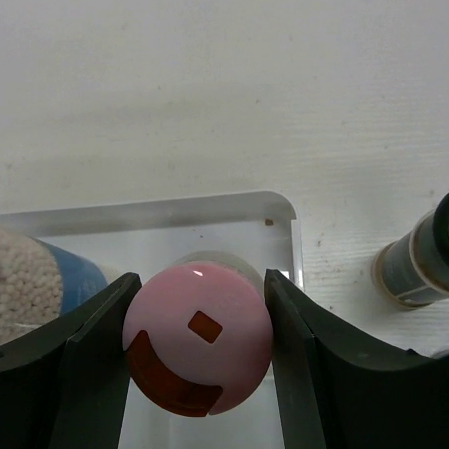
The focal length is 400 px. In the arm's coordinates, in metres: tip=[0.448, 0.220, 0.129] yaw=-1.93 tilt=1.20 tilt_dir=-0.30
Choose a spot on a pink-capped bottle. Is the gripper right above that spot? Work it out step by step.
Pink-capped bottle: at (198, 339)
Where the gripper would land: (202, 280)
Gap right in the image ≈ 0.006 m
Gap up in the image ≈ -0.024 m
Image right, in the arm's axes = (cos(yaw), sin(yaw)) = (cos(-1.93), sin(-1.93)) = (-0.352, -0.936)
Image up, in the arm's axes = (-sin(yaw), cos(yaw)) = (0.936, -0.352)
Move = gap right × image right + gap up × image up = 0.006 × (-0.352, -0.936) + (-0.024) × (0.936, -0.352) = (-0.025, 0.003) m
Target = tip + move = (0.448, 0.220) + (-0.025, 0.003) = (0.423, 0.223) m
Length of the move = √((-0.025)² + 0.003²) = 0.025 m
Lined up (within 0.02 m)? 0.025 ≥ 0.02, so no
